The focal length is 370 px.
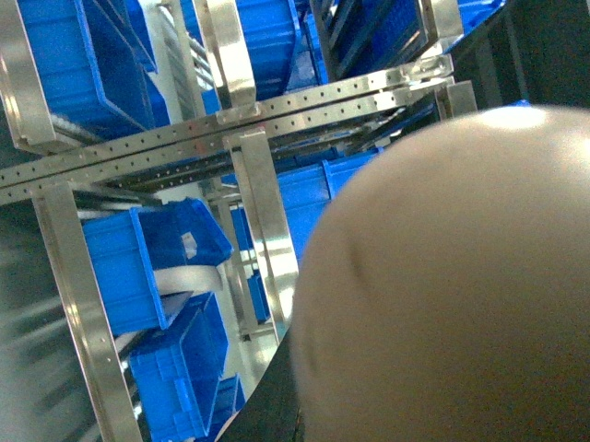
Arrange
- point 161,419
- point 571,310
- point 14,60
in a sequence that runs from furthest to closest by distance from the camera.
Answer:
point 161,419, point 14,60, point 571,310

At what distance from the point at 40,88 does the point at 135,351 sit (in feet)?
2.63

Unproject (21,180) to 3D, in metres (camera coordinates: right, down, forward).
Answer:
(-0.856, -0.151, 1.120)

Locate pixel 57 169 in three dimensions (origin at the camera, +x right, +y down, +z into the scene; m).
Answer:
(-0.739, -0.180, 1.109)

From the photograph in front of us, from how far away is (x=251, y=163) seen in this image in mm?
985

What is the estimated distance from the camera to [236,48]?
955 millimetres

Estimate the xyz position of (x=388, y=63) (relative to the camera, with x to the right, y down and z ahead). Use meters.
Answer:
(0.295, -0.586, 1.299)

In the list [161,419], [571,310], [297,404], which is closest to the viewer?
[571,310]

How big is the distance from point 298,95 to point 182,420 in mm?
1055

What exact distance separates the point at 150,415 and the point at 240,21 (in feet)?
3.84

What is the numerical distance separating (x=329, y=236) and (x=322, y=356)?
0.02 meters

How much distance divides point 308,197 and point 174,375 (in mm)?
686

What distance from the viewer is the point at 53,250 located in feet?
3.26

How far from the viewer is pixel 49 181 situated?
1.11 meters

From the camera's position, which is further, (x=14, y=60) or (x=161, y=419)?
(x=161, y=419)

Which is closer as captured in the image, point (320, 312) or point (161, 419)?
point (320, 312)

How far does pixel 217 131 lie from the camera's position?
1.10 meters

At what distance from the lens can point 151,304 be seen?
1.05m

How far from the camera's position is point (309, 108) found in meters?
1.11

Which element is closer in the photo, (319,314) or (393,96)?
(319,314)

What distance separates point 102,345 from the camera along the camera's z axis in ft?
3.34

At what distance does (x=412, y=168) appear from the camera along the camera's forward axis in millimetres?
63
